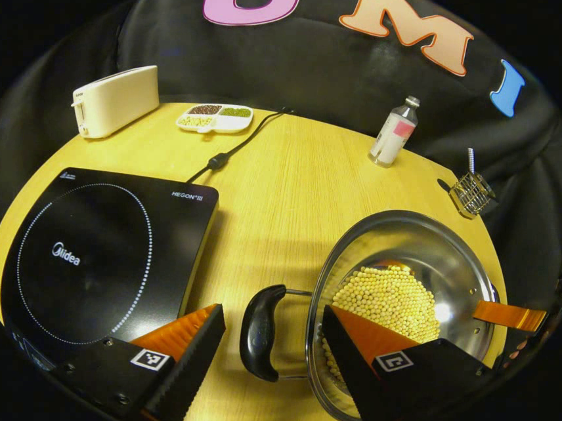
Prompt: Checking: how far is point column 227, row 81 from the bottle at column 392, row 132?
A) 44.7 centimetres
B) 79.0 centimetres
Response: A)

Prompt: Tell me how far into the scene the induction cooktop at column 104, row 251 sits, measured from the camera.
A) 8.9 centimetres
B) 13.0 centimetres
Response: B)

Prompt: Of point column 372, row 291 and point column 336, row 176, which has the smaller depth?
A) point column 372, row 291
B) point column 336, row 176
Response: A)

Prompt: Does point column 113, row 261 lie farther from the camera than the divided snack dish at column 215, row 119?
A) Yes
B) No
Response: B)

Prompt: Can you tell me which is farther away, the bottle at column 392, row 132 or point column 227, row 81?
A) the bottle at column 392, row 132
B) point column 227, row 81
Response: B)

